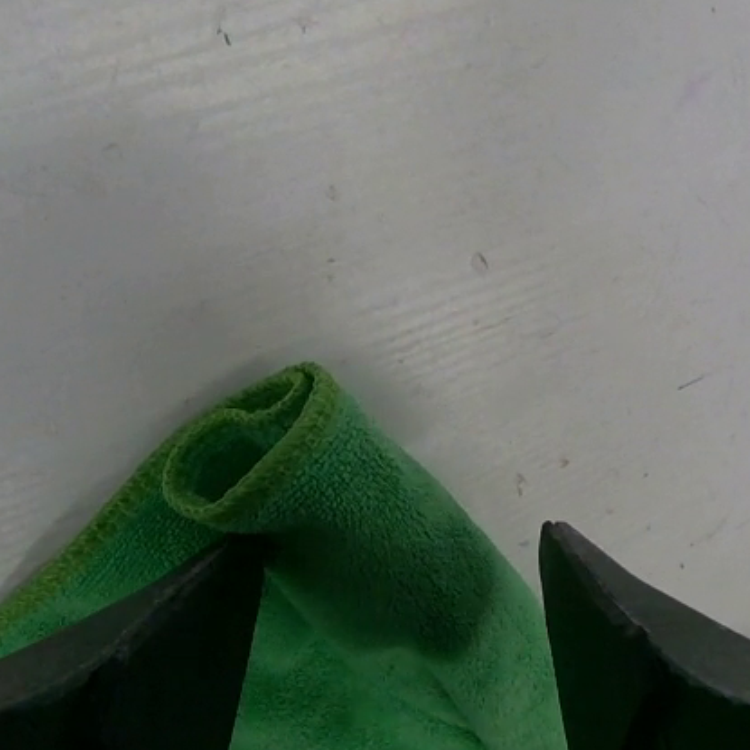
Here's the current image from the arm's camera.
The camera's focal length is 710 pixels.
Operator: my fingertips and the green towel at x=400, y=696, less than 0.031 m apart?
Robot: No.
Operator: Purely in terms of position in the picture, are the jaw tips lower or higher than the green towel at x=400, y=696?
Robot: Higher.
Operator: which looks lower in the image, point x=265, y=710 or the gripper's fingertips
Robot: Point x=265, y=710.
